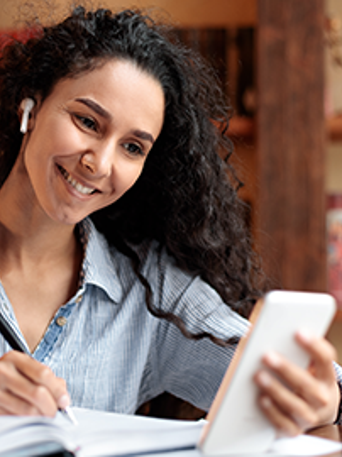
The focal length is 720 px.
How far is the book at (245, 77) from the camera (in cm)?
206.6
